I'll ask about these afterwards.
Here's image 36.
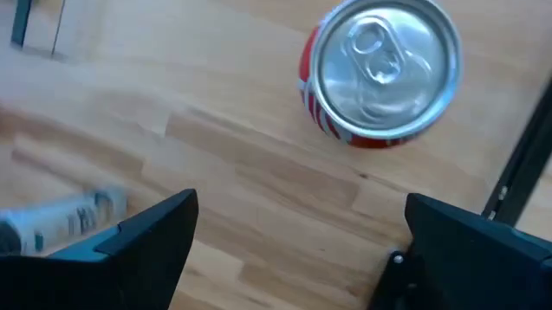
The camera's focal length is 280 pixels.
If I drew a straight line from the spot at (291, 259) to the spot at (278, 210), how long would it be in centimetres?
Roughly 7.2 centimeters in a straight line.
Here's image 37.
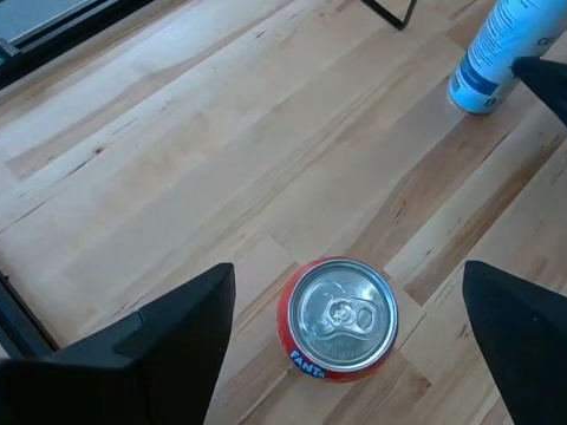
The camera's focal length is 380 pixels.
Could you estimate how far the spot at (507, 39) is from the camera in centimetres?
Roughly 29.0 centimeters.
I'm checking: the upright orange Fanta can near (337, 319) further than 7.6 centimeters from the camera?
Yes
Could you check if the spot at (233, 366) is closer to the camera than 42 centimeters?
Yes
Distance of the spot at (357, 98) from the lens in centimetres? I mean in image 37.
Looks like 37.6 centimeters.
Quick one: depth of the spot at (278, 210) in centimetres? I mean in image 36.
It's about 39.5 centimeters away.
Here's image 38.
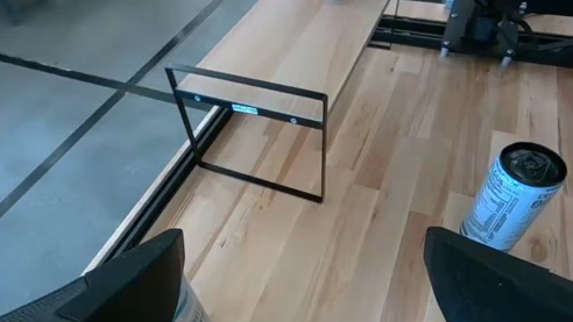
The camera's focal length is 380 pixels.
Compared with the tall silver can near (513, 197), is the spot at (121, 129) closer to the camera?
No
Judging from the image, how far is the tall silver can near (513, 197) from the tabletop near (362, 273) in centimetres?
About 18.3 centimeters, straight-line.
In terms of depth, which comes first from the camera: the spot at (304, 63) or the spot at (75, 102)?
That's the spot at (304, 63).
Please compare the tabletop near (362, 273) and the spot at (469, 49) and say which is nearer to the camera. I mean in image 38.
Closer: the tabletop near (362, 273)
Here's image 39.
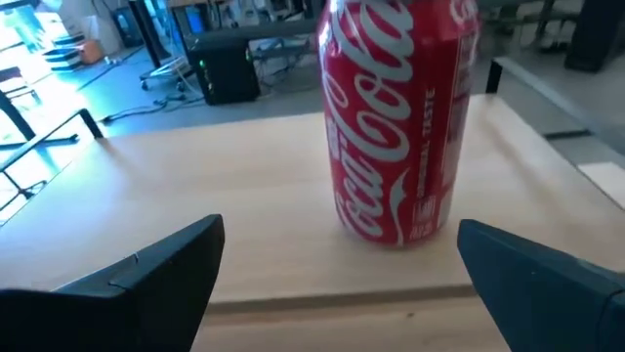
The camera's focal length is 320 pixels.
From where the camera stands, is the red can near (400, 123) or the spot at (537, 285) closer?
The spot at (537, 285) is nearer.
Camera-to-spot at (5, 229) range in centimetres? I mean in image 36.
28.5 centimeters or so.
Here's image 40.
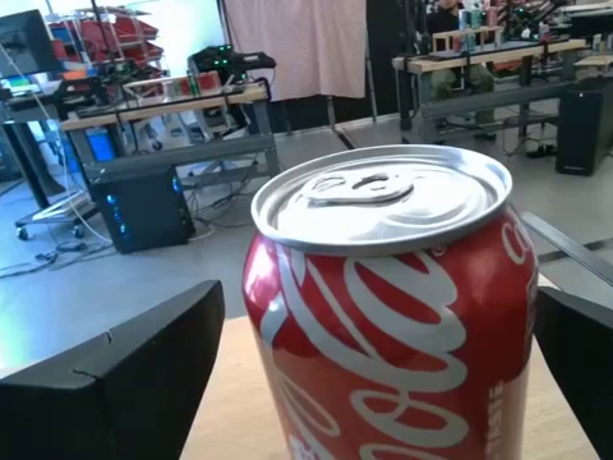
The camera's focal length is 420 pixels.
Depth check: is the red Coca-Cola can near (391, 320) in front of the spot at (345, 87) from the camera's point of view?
Yes
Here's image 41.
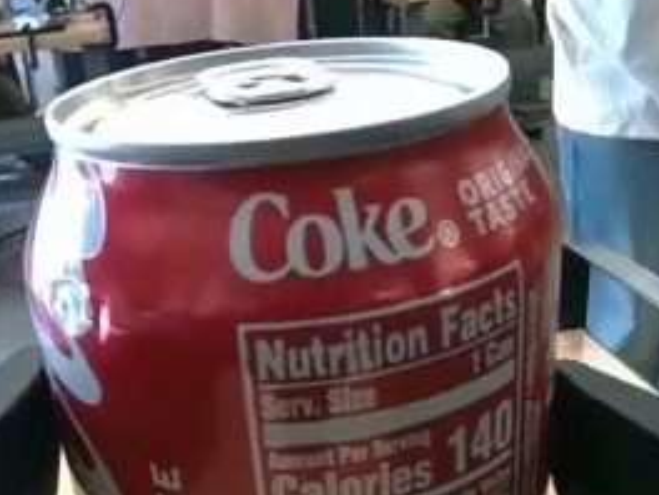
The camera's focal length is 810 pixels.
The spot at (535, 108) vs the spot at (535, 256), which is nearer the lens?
The spot at (535, 256) is nearer the lens.
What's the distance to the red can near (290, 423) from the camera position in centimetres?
The depth is 7.7 centimeters.
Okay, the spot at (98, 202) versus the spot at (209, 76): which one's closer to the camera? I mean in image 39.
The spot at (98, 202) is nearer the lens.
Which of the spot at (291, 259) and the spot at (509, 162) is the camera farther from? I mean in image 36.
The spot at (291, 259), I'd say.
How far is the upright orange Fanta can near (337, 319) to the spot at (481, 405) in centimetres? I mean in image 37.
Around 18.4 centimeters, point to point.
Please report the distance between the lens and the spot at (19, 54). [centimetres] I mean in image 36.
I'd say 44.8 centimeters.
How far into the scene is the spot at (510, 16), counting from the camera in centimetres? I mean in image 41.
Roughly 327.1 centimeters.
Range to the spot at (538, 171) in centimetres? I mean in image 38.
I'd estimate 33.7 centimeters.
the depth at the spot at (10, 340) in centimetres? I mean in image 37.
The spot at (10, 340) sits about 28.1 centimeters away.
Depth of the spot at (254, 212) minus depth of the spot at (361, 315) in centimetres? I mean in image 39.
Around 5.7 centimeters deeper.
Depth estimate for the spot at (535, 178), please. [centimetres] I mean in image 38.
The spot at (535, 178) sits about 33.3 centimeters away.
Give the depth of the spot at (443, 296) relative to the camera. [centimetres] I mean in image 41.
Roughly 7.8 centimeters.
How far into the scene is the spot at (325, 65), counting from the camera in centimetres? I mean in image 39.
12.4 centimeters, roughly.
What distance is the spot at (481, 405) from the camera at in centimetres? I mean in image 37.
Its depth is about 27.8 centimeters.
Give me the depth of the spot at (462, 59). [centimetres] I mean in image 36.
Depth: 20.4 centimeters.
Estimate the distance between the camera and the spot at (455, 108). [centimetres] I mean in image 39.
It's 12.6 centimeters away.
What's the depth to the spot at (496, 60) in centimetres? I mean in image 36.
About 20.0 centimeters.
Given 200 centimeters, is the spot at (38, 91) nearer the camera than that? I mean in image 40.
No
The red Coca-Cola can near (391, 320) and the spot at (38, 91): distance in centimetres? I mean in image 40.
Roughly 348.2 centimeters.
